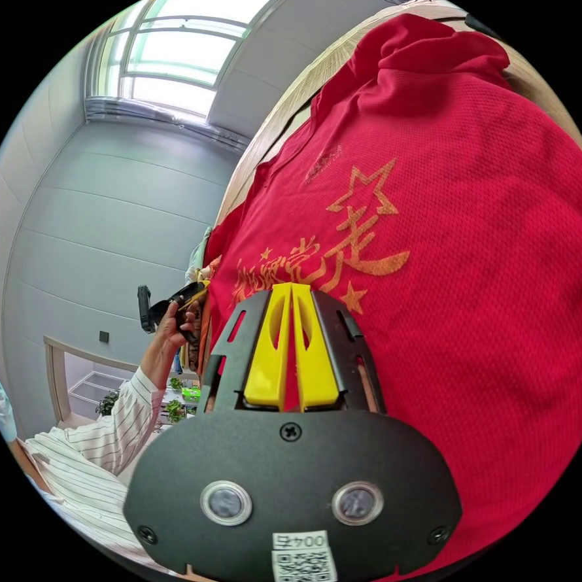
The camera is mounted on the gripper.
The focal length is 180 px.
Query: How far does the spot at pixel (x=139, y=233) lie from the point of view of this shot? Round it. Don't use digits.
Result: one hundred forty-seven centimetres
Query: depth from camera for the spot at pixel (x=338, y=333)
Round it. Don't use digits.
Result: eight centimetres
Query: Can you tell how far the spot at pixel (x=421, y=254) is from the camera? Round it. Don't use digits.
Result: eight centimetres
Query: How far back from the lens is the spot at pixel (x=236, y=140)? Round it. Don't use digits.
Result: one hundred eighty-three centimetres
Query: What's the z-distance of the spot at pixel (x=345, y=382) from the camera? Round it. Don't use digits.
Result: six centimetres
